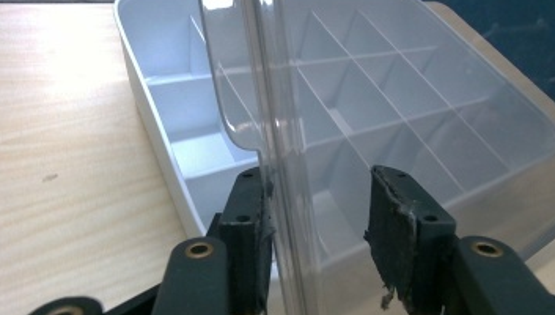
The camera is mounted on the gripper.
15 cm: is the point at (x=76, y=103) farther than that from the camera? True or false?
True.
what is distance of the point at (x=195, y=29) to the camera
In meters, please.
0.279 m.
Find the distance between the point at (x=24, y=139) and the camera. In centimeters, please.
24.9 cm.
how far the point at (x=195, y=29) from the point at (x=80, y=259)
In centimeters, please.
18.6 cm.
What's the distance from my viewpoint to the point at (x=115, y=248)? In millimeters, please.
219 mm.
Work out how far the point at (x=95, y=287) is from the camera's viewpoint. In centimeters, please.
20.3 cm.
